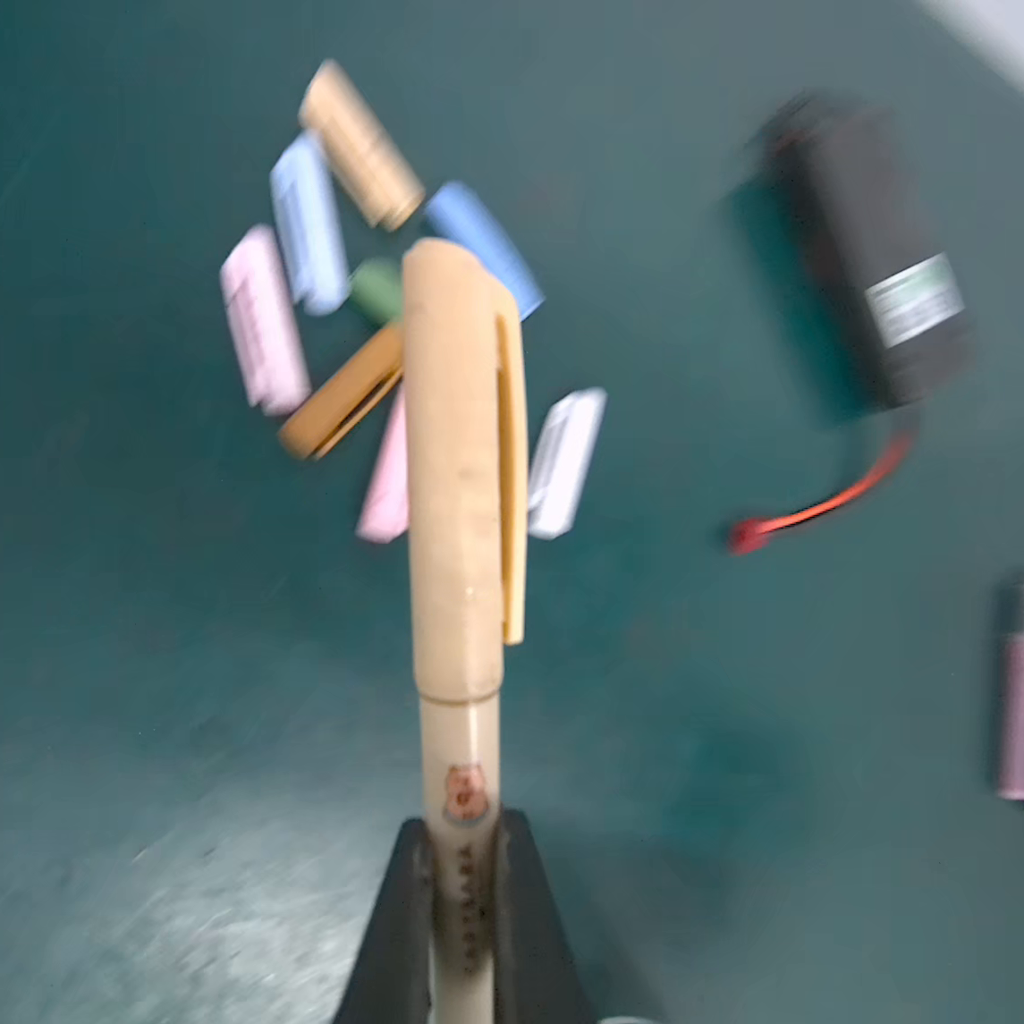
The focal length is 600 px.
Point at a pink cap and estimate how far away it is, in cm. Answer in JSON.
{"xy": [256, 292], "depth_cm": 21.0}
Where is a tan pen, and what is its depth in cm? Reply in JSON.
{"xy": [464, 389], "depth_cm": 7.9}
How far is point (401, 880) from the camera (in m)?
0.080
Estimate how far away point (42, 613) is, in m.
0.184
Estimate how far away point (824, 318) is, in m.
0.324
